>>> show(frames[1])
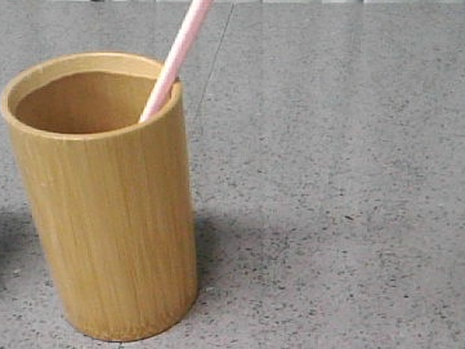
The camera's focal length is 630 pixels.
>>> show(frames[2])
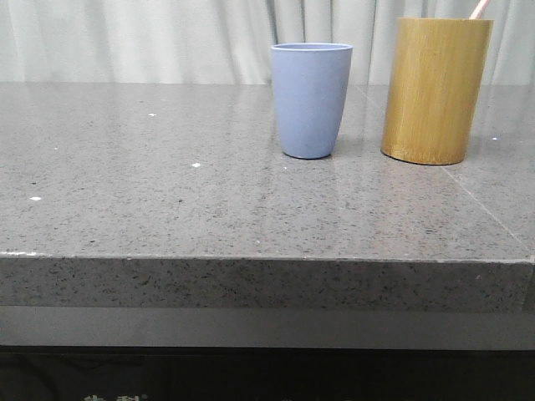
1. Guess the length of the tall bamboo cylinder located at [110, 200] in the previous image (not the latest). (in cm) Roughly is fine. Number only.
15
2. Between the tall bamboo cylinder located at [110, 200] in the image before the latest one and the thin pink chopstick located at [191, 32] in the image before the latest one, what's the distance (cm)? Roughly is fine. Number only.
8
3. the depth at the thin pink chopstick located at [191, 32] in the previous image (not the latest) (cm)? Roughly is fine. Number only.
29
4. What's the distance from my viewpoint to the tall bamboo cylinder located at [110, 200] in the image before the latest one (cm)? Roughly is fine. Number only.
28
